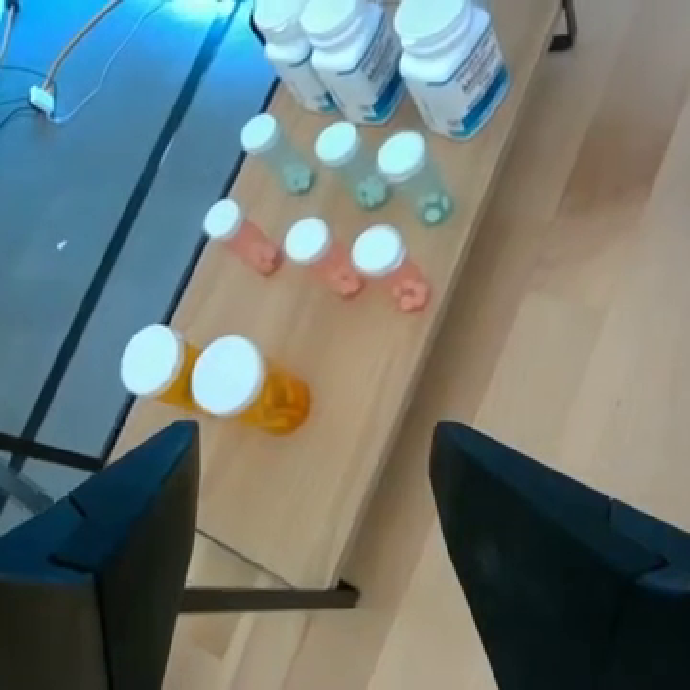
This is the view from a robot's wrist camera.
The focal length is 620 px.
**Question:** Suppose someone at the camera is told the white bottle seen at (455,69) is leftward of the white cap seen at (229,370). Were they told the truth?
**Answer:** No.

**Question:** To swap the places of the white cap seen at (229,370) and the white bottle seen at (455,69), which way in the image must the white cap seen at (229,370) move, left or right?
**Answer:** Right.

